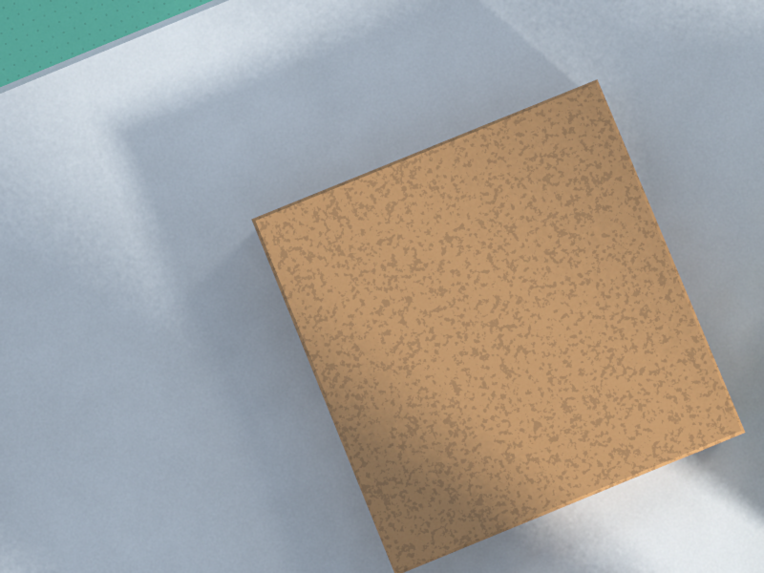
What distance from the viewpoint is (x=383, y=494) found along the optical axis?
45.0cm

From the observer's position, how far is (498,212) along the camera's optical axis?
1.491 ft

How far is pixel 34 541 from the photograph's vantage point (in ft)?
1.54

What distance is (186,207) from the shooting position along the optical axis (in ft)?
1.56

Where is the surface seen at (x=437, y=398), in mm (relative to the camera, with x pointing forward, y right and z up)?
(451, 13, -26)

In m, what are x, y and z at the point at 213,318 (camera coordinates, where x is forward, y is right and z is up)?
(0.475, -0.042, -0.008)

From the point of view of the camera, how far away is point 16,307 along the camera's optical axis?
475mm

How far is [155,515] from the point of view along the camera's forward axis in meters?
0.47

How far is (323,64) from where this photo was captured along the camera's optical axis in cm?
47.9

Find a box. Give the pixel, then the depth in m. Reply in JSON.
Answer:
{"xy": [497, 327], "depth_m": 0.453}

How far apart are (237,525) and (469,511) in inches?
2.38

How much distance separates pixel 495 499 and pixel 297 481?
5.2 cm

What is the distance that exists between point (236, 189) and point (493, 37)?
7.5cm

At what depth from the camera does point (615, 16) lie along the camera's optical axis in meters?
0.48

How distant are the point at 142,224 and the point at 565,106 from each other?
0.357 feet
